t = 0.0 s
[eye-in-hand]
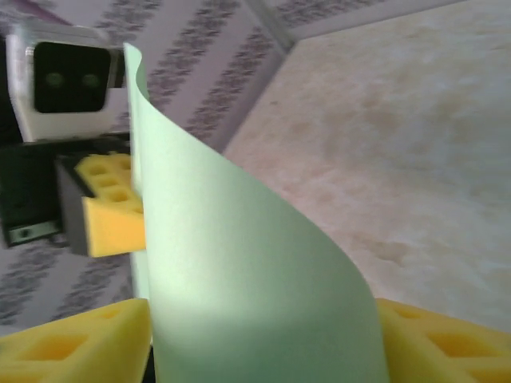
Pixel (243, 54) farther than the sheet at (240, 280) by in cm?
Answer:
72.4 cm.
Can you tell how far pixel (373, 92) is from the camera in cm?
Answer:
53.5 cm.
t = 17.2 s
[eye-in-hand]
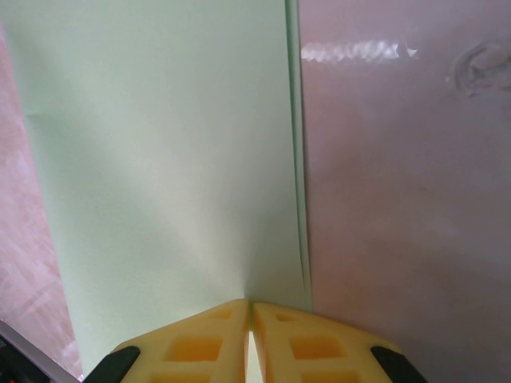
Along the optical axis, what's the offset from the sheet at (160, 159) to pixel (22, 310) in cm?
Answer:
15.3 cm.
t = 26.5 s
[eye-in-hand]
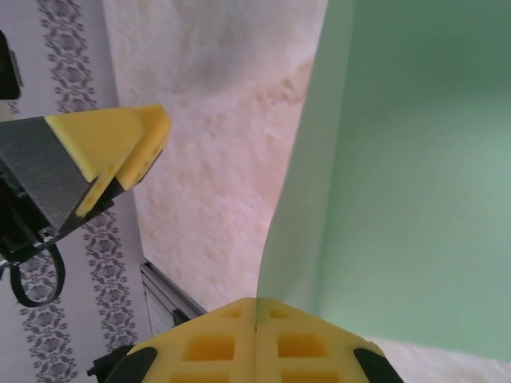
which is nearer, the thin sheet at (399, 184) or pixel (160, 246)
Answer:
The thin sheet at (399, 184).
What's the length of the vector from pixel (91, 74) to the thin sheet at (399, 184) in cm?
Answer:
63.7 cm.
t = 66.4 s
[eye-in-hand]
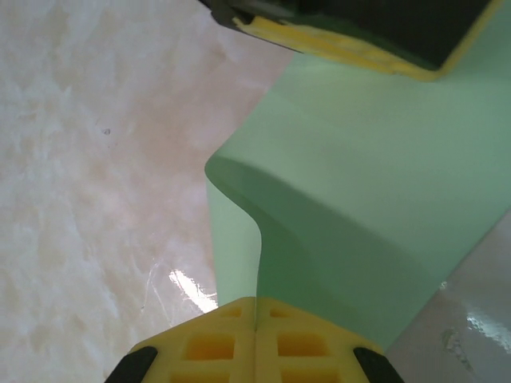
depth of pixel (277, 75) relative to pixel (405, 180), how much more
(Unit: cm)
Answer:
2.4 cm.
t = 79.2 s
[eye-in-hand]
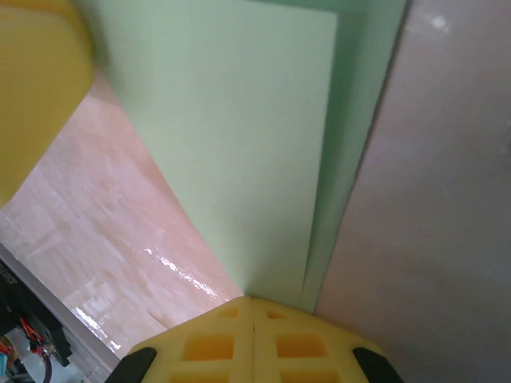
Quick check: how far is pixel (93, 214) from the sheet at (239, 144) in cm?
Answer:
9.5 cm.
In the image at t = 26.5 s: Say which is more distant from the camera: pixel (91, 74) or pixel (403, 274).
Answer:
Pixel (91, 74).
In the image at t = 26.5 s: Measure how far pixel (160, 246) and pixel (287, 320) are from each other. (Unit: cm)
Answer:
51.8 cm.
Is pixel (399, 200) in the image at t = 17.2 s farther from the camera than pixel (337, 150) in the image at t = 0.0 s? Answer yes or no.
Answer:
No.
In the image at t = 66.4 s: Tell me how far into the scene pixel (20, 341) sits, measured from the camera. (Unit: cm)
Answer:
16.8 cm.
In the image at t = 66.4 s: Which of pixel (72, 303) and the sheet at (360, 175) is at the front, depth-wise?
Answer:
The sheet at (360, 175).
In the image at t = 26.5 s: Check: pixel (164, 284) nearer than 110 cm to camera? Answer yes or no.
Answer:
Yes.
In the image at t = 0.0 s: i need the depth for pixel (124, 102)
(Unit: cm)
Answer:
68.9 cm.
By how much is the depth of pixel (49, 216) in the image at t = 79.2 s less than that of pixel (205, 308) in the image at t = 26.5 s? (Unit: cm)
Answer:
27.1 cm.
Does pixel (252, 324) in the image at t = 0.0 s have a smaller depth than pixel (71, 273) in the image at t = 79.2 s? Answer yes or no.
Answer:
Yes.
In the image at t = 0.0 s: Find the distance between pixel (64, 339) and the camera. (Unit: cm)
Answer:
7.0 cm.
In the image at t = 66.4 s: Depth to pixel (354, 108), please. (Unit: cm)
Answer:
12.0 cm.
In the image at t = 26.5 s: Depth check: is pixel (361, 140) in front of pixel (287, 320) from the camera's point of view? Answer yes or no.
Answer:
No.
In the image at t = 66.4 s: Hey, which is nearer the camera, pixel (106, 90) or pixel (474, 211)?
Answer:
Pixel (474, 211).
